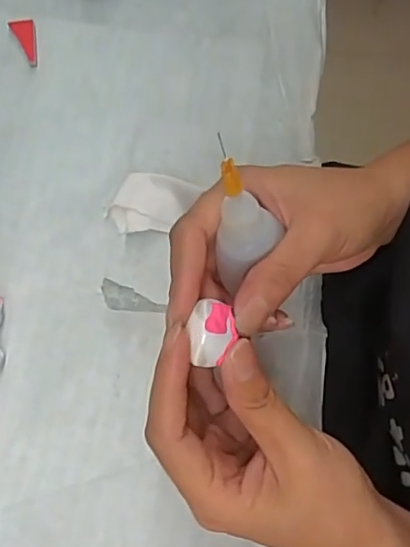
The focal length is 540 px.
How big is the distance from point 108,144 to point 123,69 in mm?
57

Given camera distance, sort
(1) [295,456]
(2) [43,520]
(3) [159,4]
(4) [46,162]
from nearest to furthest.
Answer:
(1) [295,456]
(2) [43,520]
(4) [46,162]
(3) [159,4]

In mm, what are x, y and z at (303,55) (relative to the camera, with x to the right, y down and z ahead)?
(64, -142, 344)

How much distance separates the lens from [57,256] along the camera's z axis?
316mm

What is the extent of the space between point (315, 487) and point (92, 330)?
151mm

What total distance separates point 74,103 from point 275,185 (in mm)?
174

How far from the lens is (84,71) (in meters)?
0.347

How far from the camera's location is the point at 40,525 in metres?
0.285

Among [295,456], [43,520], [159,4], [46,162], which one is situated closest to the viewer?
[295,456]

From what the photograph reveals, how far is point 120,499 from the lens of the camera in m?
0.288

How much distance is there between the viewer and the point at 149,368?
30.1 cm

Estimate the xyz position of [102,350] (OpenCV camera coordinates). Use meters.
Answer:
(-0.057, 0.042, 0.302)

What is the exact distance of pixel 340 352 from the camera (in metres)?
0.360

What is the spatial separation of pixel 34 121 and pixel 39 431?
18.5cm

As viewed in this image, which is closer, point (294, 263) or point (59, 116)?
point (294, 263)

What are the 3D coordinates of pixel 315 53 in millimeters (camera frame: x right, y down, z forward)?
(72, -143, 344)

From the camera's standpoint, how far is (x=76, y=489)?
0.288 m

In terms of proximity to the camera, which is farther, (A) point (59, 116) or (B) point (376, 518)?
(A) point (59, 116)

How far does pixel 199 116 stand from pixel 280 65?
0.064m

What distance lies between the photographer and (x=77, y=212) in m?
0.321

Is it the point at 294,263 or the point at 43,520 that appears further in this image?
the point at 43,520

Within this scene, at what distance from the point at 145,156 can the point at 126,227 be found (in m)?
0.049

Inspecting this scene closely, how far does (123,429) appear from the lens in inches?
11.60
